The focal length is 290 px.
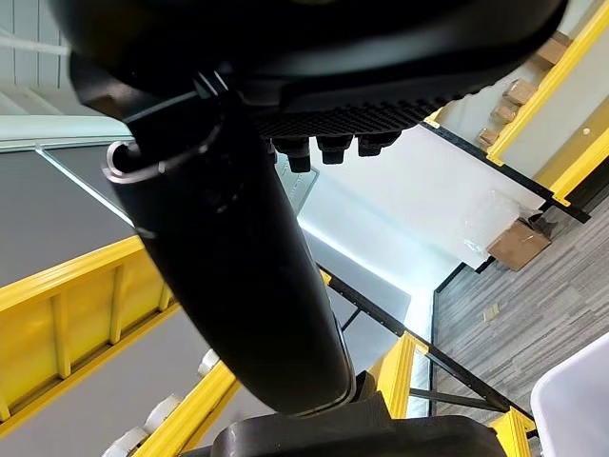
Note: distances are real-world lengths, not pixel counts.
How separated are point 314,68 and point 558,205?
172.0 centimetres

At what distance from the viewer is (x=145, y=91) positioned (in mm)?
47

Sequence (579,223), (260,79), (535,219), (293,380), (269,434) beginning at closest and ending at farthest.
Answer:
(260,79) → (293,380) → (269,434) → (579,223) → (535,219)

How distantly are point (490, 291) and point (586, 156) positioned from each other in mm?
784

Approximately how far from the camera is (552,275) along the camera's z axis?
1227 millimetres

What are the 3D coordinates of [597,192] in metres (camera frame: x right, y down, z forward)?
(1.310, -0.199, 1.273)

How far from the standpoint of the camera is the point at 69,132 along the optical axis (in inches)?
62.43

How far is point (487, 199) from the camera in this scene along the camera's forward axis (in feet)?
5.450

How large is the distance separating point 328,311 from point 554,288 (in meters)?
1.515

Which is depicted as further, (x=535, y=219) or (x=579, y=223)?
(x=535, y=219)

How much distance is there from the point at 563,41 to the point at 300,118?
193.8 cm

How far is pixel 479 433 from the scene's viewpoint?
0.396ft

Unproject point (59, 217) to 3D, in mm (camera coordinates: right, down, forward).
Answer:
(-1111, -88, 1273)

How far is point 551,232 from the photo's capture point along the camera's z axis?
4.657 ft

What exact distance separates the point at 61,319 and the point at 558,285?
1653 mm

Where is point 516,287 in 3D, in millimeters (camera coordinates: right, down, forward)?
(1048, 249, 1425)

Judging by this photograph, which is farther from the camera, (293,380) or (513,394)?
(513,394)

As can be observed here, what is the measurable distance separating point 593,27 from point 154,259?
1829 millimetres

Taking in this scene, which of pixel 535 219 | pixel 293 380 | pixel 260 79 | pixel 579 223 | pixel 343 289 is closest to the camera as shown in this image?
pixel 260 79

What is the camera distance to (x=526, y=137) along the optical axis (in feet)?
5.288

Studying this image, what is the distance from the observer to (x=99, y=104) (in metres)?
0.049

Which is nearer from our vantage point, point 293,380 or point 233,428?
point 293,380

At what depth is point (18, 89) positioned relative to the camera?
1.548m
